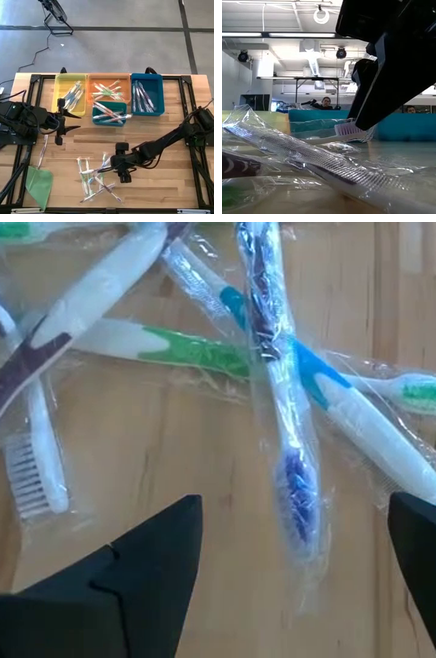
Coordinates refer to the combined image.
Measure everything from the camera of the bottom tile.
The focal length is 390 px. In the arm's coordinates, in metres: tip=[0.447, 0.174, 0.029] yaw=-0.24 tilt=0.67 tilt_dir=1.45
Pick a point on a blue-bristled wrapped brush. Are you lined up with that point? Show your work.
Blue-bristled wrapped brush: pixel (283, 404)
Where the gripper would land if it went straight down: (303, 517)
Gap right in the picture ~ -0.006 m
Gap up in the picture ~ 0.036 m
Picture right, in the arm's axes = (cos(yaw), sin(yaw)) = (cos(-0.24), sin(-0.24)) = (0.971, -0.238)
Picture up, in the arm's axes = (-sin(yaw), cos(yaw)) = (0.238, 0.971)
Move = gap right * picture right + gap up * picture up = -0.006 * (0.971, -0.238) + 0.036 * (0.238, 0.971) = (0.003, 0.036) m
New position = tip + move = (0.447, 0.174) + (0.003, 0.036) = (0.450, 0.210) m
Length of the move = sqrt(0.003**2 + 0.036**2) = 0.036 m
Lined up (within 0.02 m)? 0.036 >= 0.02, so no
